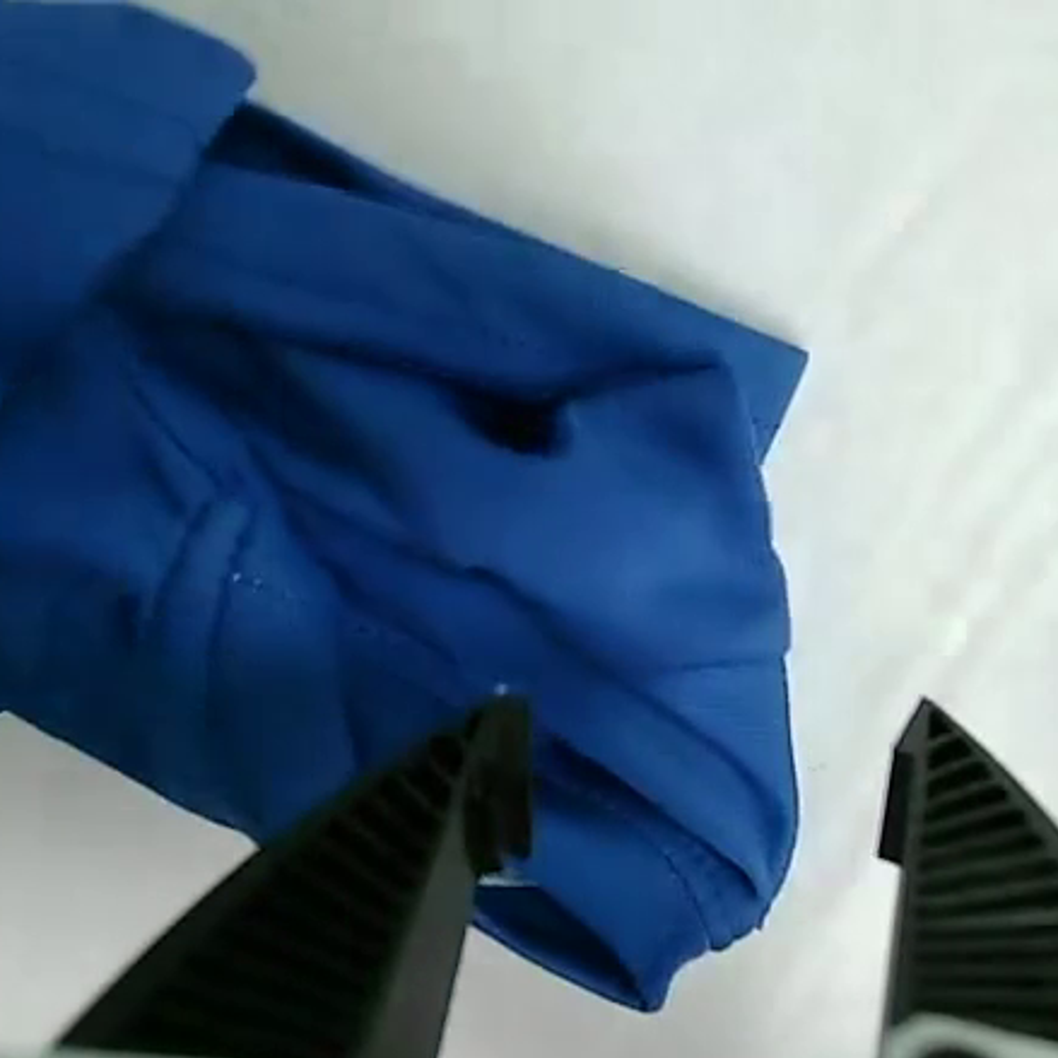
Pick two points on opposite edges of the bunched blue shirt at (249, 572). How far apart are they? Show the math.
True span ≈ 10.0 cm
Endpoints: (169, 799), (391, 177)
Apparent span = √((391 - 169)² + (799 - 177)²) = 660 px
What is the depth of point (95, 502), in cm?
14.3
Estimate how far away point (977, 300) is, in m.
0.16
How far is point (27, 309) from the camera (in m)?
0.13
